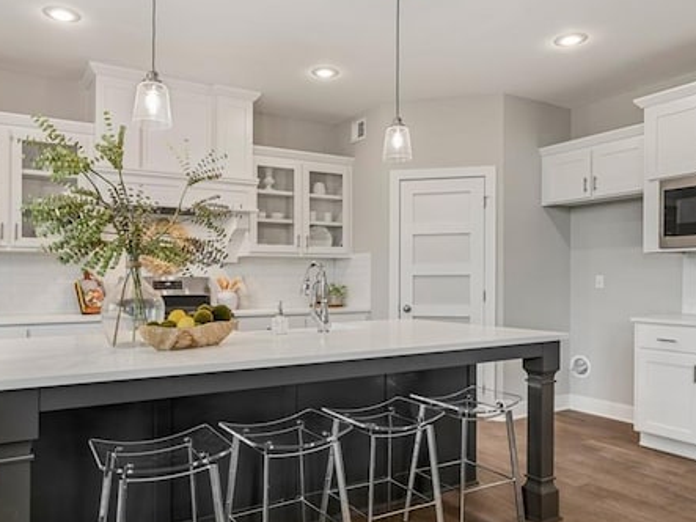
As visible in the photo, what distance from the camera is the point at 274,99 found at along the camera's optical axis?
511cm

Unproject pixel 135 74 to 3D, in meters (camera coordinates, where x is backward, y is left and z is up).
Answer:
(-4.24, 1.55, 1.36)

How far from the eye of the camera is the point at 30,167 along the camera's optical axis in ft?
13.5

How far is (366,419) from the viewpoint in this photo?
2.70 metres

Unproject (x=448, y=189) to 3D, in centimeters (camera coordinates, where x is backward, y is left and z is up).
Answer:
(-504, -86, 61)

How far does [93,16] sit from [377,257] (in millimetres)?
2909

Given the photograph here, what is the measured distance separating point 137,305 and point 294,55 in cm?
246

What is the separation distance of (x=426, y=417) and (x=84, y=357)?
5.60 ft

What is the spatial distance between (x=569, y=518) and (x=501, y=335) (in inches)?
39.2

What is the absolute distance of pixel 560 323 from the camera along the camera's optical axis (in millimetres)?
5251

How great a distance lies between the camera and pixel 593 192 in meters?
4.77

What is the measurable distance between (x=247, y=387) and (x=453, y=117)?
12.0 feet

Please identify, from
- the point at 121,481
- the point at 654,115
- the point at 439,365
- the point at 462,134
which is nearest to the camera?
the point at 121,481

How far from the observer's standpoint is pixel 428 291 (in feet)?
16.7

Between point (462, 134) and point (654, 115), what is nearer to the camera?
point (654, 115)

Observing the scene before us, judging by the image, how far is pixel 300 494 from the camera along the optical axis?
8.49ft

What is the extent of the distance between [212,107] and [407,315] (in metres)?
2.36

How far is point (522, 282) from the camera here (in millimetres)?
5016

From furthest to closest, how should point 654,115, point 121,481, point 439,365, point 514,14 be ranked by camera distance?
point 654,115
point 514,14
point 439,365
point 121,481

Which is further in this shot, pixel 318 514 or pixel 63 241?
pixel 318 514

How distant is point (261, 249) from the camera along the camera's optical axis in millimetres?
5078

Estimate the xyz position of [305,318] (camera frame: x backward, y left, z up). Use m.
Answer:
(-5.04, 0.37, -0.50)

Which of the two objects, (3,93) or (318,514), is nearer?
(318,514)
